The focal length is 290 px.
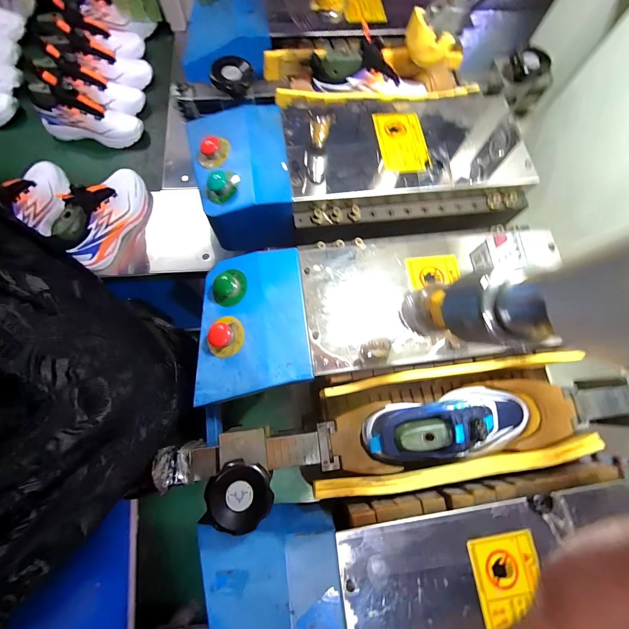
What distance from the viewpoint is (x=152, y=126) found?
2.812ft

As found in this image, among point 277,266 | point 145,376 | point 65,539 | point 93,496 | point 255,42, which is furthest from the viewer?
point 255,42

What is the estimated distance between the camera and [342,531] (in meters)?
0.345

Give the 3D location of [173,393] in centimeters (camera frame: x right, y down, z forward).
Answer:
(-22.0, 12.4, 45.8)

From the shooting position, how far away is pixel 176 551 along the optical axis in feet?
3.560

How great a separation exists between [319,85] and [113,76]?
64.9 centimetres

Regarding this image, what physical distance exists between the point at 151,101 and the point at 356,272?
886mm

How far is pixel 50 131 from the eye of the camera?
0.773m

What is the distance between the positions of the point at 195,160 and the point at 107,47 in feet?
2.188

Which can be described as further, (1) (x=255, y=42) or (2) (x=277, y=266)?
(1) (x=255, y=42)

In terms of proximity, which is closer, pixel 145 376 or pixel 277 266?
pixel 145 376

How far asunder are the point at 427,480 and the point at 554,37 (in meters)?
0.853

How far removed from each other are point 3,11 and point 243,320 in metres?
1.207

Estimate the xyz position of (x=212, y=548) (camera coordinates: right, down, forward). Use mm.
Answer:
(-125, 288, 361)

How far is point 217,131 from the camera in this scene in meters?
0.508

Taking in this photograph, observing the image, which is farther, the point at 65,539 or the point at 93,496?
the point at 93,496

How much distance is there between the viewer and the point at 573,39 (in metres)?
0.566

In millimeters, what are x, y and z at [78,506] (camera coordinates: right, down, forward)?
(-219, 178, 273)

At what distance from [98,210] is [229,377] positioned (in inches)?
19.23

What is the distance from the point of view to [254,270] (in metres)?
0.440

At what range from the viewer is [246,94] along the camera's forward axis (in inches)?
20.14

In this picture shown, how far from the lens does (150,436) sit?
39.2 centimetres

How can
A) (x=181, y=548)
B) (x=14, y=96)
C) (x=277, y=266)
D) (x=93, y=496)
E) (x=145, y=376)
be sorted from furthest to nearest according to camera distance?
(x=181, y=548), (x=14, y=96), (x=277, y=266), (x=145, y=376), (x=93, y=496)
